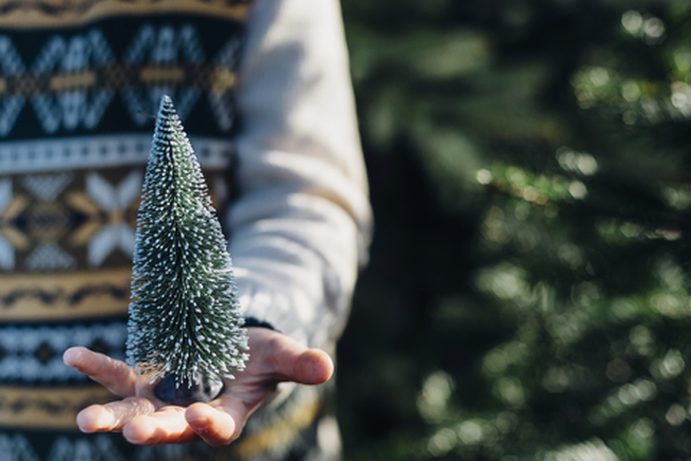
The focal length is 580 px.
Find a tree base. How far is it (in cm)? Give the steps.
Location: (187, 391)
Endpoints: (154, 391), (223, 389)
Span in pixels = sqrt((223 - 154)^2 + (391 - 389)^2) = 69 px
Real span: about 3.9 cm
Distance = focal length * real span / span in pixels = 580 * 3.9 / 69 = 32.8 cm
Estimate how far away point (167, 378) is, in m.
0.327
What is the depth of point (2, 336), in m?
0.482
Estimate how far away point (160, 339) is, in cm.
31.4
